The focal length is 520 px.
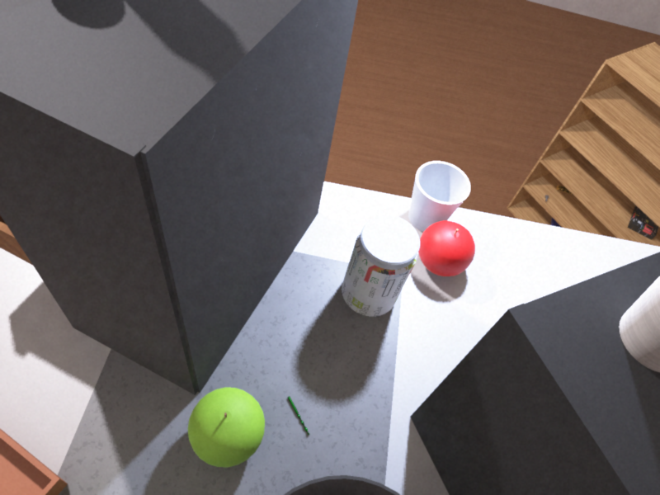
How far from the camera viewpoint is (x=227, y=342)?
2.134 feet

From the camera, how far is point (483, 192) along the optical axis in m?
2.099

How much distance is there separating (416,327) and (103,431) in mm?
412

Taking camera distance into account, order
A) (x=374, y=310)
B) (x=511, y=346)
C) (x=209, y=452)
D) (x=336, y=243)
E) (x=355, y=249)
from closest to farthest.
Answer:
(x=511, y=346), (x=209, y=452), (x=355, y=249), (x=374, y=310), (x=336, y=243)

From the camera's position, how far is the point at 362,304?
2.290 feet

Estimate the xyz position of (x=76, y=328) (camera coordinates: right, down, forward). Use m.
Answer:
(-0.319, 0.102, 0.657)

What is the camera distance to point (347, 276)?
0.693 meters

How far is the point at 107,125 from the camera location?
300mm

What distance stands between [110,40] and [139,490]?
1.529 ft

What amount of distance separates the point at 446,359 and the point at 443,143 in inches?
65.42

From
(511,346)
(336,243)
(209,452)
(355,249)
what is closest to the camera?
(511,346)

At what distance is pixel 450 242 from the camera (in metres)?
0.724

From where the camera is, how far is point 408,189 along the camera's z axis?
80.94 inches

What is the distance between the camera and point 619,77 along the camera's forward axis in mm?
1638

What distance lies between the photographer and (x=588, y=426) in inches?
14.38

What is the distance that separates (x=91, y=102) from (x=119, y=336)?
35.1cm

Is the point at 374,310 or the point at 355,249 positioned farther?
the point at 374,310

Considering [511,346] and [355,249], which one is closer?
[511,346]

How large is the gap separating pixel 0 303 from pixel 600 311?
0.684 metres

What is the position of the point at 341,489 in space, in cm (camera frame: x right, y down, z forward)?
(1.1, 25.0, 53.9)

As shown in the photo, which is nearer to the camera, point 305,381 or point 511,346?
point 511,346

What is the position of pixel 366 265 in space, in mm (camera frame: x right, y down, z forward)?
(44, 21, 629)

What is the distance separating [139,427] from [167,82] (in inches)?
17.16
